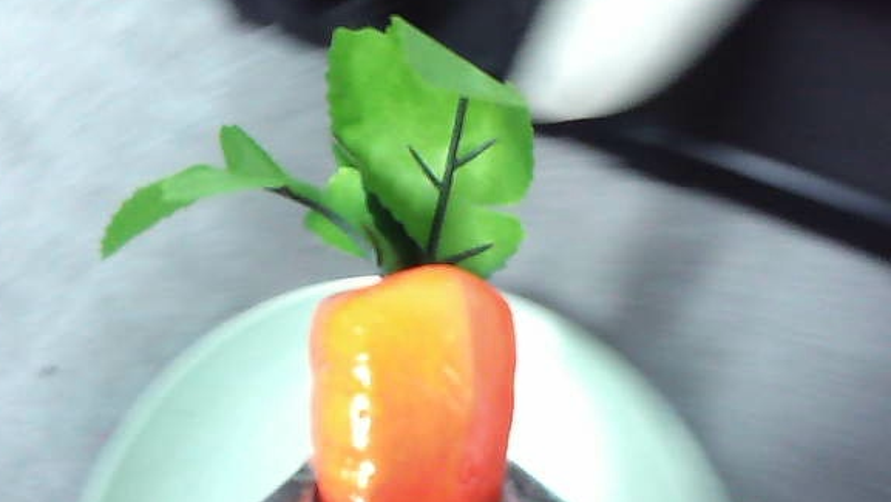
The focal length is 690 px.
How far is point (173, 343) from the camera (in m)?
0.28
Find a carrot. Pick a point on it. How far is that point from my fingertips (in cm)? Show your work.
Where the fingertips would meet: pixel (408, 479), depth ~ 13.4 cm
Carrot: pixel (413, 351), depth ~ 10.5 cm
Forward = object depth - fingertip depth = 10.5 - 13.4 = -2.9 cm
Right of the fingertips ~ 0.1 cm
Down from the fingertips ~ -2.5 cm
Straight-line distance = sqrt(forward**2 + right**2 + down**2) = sqrt((-2.9)**2 + 0.1**2 + (-2.5)**2) = 3.8 cm
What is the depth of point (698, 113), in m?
0.24
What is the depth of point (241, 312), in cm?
27.8
